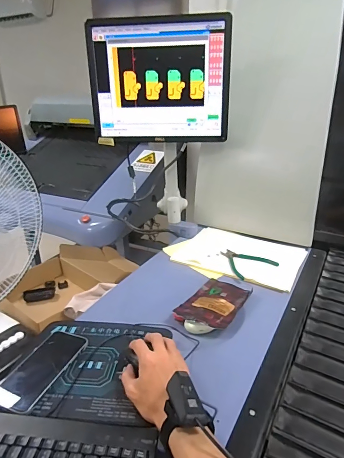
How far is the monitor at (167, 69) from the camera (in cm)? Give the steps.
Edges: (89, 77), (230, 77)
True size parallel to the image plane ≈ 37.2 cm
Size in pixels = 230 − 89 = 141 px
Focal length ≈ 330 px
Distance = focal length × true size ÷ size in pixels = 330 × 37.2 ÷ 141 = 87.1 cm
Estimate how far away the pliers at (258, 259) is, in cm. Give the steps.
Edges: (220, 253), (278, 266)
True size parallel to the image plane ≈ 15.6 cm
Size in pixels = √((278 − 220)² + (266 − 253)²) = 59 px
Distance = focal length × true size ÷ size in pixels = 330 × 15.6 ÷ 59 = 87.3 cm
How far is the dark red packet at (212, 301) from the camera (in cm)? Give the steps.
Edges: (173, 311), (251, 290)
True size parallel to the image plane ≈ 17.5 cm
Size in pixels = √((251 − 173)² + (311 − 290)²) = 81 px
Distance = focal length × true size ÷ size in pixels = 330 × 17.5 ÷ 81 = 71.3 cm
